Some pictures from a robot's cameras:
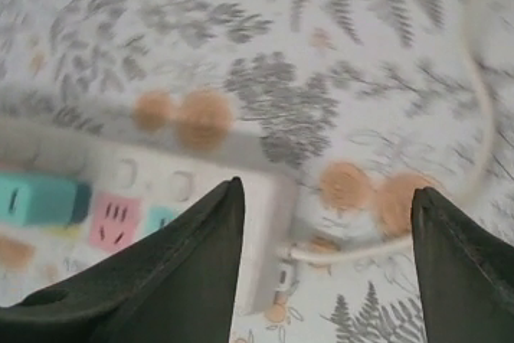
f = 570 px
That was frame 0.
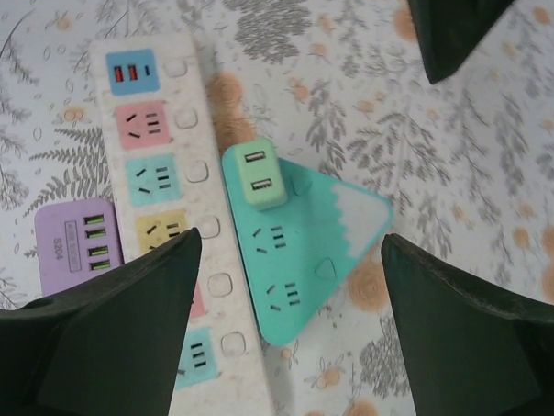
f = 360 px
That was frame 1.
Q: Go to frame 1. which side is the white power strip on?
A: left
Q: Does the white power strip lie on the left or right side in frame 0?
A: left
